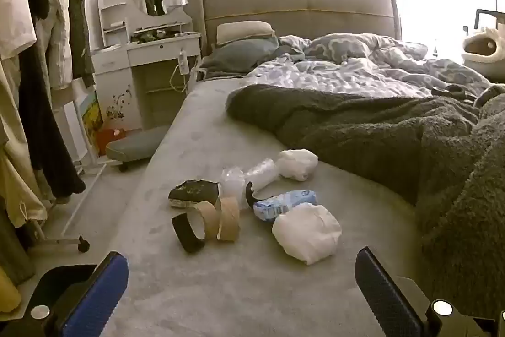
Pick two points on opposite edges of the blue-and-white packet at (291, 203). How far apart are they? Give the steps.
Actual size ≈ 8.0 cm
Edges: (254, 214), (316, 196)
Size in pixels = sqrt((316 - 254)^2 + (214 - 196)^2) = 65 px
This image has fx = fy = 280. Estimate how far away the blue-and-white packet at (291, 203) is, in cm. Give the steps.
Distance from the camera = focal length * actual size / size in pixels = 280 * 8.0 / 65 = 34.5 cm
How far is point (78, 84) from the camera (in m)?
1.139
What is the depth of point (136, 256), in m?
0.320
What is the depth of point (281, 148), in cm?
55.0
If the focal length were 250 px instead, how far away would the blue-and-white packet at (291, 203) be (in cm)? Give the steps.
Distance from the camera = focal length * actual size / size in pixels = 250 * 8.0 / 65 = 30.8 cm
